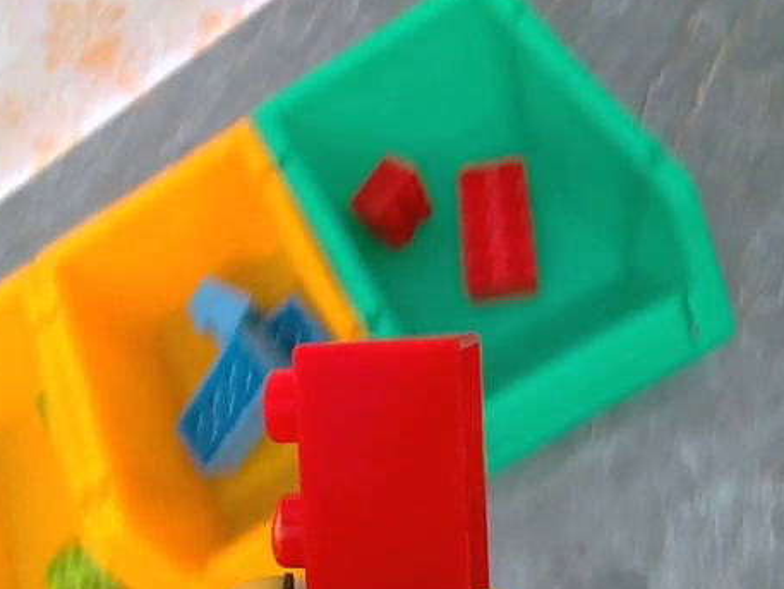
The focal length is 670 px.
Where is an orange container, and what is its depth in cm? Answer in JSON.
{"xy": [11, 437], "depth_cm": 37.3}
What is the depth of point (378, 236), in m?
0.334
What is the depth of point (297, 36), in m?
0.414
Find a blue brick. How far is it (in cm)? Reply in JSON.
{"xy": [220, 426], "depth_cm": 30.4}
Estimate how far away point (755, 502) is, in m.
0.259
